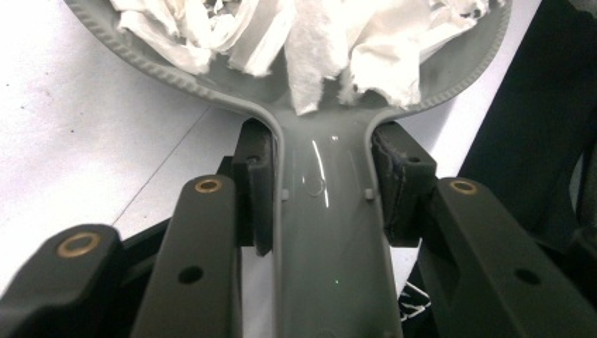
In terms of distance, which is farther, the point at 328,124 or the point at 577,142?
the point at 577,142

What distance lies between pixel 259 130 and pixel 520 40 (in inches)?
6.45

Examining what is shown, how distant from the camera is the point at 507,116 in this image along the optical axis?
0.783 ft

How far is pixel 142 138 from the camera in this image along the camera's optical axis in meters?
0.115

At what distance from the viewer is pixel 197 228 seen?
0.208ft

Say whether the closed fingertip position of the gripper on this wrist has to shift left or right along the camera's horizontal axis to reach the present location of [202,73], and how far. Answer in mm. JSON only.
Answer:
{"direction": "left", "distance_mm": 37}

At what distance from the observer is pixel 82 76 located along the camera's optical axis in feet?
0.377

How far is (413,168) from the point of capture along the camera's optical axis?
7.8cm

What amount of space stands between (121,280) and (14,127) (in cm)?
8.7

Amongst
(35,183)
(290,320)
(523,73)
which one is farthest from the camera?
(523,73)

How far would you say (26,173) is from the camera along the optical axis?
0.104 m

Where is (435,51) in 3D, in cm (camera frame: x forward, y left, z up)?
(12.7, -5.7, 4.9)

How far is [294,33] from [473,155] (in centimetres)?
18.5

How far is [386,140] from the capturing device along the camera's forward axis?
9.3cm

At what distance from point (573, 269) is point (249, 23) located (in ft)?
0.350

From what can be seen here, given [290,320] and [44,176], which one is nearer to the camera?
[290,320]

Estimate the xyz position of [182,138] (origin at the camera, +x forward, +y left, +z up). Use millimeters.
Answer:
(118, 45, 12)

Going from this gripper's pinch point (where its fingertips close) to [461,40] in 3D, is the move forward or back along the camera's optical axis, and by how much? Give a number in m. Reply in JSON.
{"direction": "forward", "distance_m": 0.020}

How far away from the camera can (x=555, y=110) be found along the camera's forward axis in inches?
9.61

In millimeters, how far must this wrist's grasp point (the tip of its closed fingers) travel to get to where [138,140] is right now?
65

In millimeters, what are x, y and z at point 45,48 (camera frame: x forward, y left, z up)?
(114, 95, 46)

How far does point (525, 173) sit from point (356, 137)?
0.196 metres

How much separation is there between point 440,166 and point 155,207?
122 millimetres

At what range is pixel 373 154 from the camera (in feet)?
0.316

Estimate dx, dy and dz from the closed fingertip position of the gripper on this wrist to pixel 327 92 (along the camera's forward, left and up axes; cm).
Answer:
(0.1, -0.6, 2.3)

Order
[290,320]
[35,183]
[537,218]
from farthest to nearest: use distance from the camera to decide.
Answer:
[537,218] > [35,183] > [290,320]

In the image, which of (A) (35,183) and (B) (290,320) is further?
(A) (35,183)
